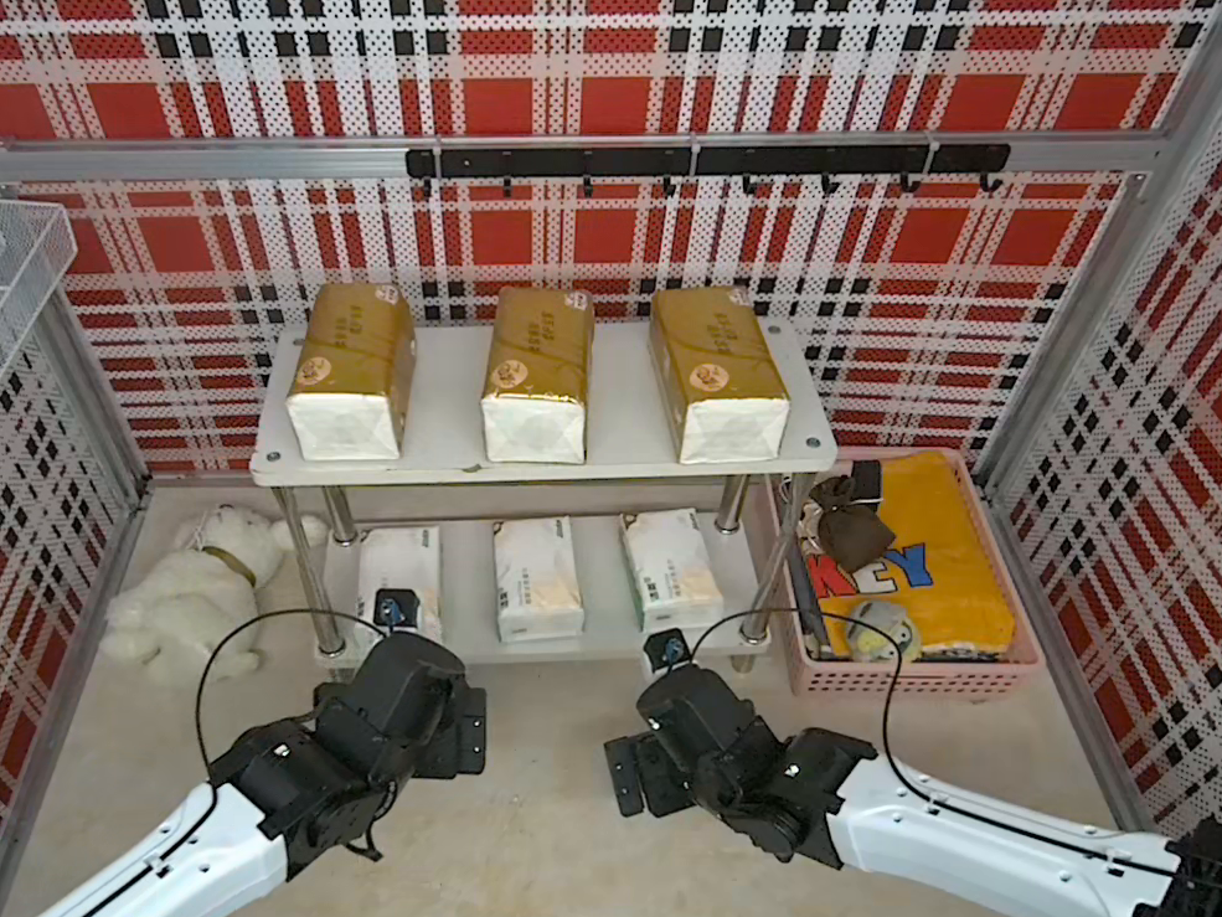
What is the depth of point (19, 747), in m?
1.031
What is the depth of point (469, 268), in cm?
105.1
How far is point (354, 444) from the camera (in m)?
0.747
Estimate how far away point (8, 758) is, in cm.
99.7
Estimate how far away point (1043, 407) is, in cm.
114.1
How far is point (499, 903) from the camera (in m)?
0.879
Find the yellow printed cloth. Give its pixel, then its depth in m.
(939, 565), 1.034 m
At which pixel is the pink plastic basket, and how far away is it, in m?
(895, 583), 1.023 m
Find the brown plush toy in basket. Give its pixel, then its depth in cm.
(852, 534), 104.4 cm
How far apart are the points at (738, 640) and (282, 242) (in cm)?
67.3
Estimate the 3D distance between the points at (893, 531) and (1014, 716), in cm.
24.2
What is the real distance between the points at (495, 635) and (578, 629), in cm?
9.0
